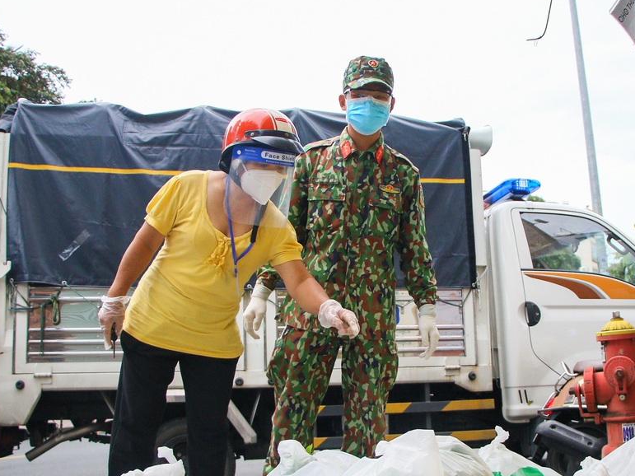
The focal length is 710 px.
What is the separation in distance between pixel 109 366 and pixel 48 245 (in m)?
0.94

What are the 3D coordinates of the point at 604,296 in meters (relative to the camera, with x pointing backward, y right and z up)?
(-5.25, 2.19, -0.44)

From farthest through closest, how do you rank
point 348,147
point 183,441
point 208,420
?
point 183,441
point 348,147
point 208,420

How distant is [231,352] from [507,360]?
3.10 metres

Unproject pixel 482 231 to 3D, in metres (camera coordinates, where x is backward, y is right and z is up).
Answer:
(-5.34, 1.26, 0.05)

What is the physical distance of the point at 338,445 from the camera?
492 cm

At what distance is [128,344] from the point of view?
8.50 ft

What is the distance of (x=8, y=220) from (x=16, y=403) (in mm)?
1230

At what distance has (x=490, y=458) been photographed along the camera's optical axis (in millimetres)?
2487

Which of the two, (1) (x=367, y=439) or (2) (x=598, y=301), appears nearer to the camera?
(1) (x=367, y=439)

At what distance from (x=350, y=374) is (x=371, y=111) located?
1116 mm

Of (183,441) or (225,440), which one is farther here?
(183,441)

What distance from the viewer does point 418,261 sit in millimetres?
3087

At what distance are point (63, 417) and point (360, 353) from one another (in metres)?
2.86

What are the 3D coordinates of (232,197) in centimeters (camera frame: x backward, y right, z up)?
(-263, -31, 15)

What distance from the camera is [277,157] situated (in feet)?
8.34

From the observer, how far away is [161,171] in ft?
17.0

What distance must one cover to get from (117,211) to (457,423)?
2956mm

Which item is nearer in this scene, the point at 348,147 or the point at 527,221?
the point at 348,147

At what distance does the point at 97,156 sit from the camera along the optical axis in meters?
5.16

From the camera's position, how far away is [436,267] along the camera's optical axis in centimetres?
523

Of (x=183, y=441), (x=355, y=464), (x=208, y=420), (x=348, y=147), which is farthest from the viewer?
(x=183, y=441)

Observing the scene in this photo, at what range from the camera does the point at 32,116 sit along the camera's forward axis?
5.11 meters
